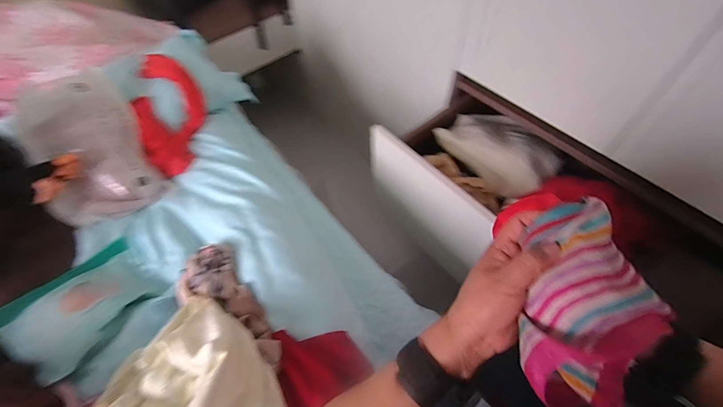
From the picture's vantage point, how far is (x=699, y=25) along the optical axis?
1.580 ft

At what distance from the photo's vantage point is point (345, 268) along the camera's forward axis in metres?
0.670

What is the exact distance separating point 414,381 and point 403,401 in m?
0.017

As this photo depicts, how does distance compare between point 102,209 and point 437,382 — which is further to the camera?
point 102,209

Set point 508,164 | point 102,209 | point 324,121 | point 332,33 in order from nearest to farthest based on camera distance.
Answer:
point 102,209, point 508,164, point 332,33, point 324,121

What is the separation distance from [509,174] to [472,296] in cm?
62.4

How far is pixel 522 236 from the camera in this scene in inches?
11.46

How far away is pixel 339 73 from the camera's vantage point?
1.420m

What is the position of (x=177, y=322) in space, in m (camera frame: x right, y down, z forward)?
(-0.287, 0.186, 0.529)

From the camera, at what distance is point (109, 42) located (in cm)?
100.5

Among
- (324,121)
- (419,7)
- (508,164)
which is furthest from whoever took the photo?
(324,121)

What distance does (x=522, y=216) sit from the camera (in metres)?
0.296

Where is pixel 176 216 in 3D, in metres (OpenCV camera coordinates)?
(-0.389, 0.028, 0.712)

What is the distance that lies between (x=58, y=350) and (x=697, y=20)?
1.053 meters

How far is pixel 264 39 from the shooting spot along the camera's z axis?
135.3 cm

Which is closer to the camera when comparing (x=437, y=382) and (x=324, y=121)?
(x=437, y=382)

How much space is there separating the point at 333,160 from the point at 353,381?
4.259 feet

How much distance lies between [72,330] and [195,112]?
516mm

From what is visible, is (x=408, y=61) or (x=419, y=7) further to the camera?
(x=408, y=61)

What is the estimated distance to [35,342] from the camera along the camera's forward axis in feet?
1.726

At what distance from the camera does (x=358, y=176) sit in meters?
1.676

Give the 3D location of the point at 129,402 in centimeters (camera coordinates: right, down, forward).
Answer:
(-33.0, 28.3, 48.2)

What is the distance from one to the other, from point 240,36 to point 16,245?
1.005m
